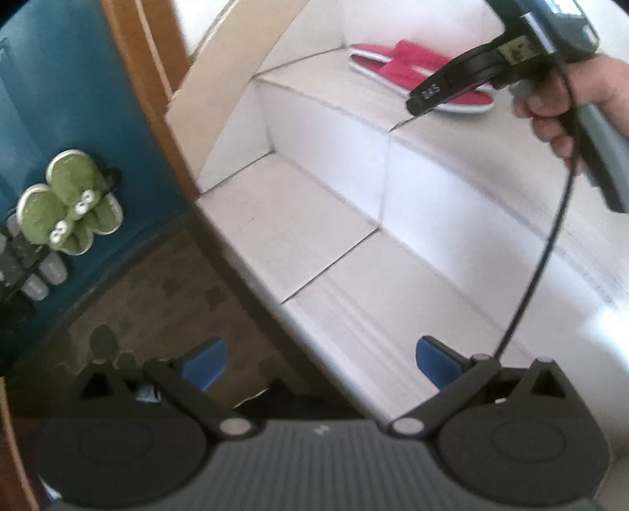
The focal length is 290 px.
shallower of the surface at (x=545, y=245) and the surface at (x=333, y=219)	The surface at (x=545, y=245).
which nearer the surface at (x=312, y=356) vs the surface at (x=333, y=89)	The surface at (x=333, y=89).
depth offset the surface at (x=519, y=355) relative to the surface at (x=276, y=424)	25.0 cm.
